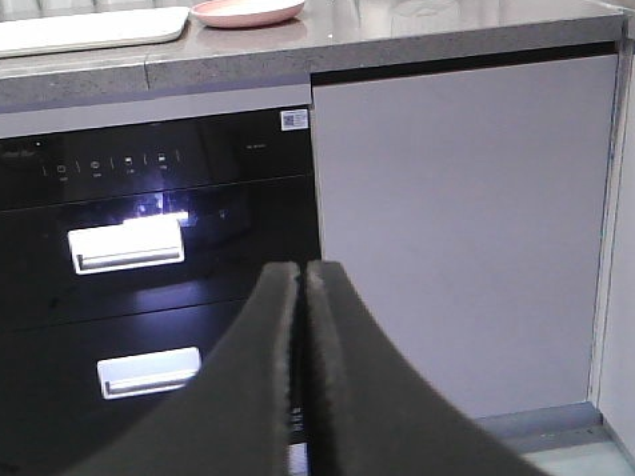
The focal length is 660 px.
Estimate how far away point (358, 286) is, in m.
1.093
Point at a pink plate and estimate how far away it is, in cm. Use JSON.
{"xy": [279, 6], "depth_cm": 118.5}
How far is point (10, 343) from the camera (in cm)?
106.1
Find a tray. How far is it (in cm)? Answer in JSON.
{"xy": [32, 36], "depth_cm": 112.6}
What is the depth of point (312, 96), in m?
0.968
